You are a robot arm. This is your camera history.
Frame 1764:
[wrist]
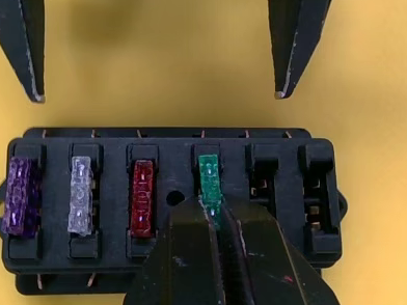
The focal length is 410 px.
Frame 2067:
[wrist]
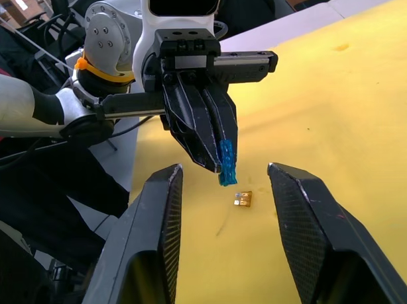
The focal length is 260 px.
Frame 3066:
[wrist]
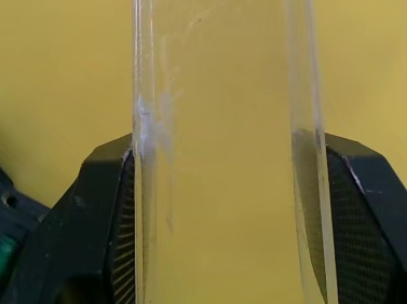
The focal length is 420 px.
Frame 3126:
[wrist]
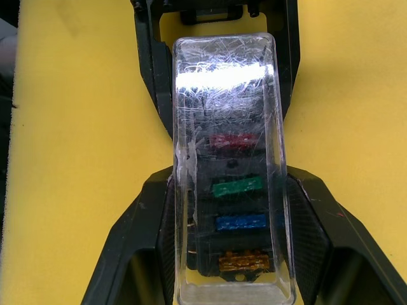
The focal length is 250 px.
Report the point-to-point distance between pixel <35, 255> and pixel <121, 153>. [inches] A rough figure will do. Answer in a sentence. Taking depth into account, pixel <35, 255> and pixel <121, 153> are 3 in apart.
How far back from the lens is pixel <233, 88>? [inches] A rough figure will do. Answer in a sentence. The distance from the camera to pixel <233, 88> comes out to 4 in.
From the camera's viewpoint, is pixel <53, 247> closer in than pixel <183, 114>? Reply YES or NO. NO
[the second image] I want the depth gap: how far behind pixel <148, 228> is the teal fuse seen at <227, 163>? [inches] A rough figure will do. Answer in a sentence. Relative to pixel <148, 228>, the teal fuse seen at <227, 163> is further back by 2 in.
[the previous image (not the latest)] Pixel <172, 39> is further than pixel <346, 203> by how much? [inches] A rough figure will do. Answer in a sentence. The depth of pixel <172, 39> exceeds that of pixel <346, 203> by 1 in.
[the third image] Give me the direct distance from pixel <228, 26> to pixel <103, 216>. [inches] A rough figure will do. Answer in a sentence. Pixel <228, 26> and pixel <103, 216> are 2 in apart.
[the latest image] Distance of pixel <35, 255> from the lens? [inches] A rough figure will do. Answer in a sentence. The range from the camera to pixel <35, 255> is 5 in.
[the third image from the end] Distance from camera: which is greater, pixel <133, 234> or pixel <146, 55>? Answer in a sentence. Of the two, pixel <133, 234> and pixel <146, 55>, the farther is pixel <146, 55>.
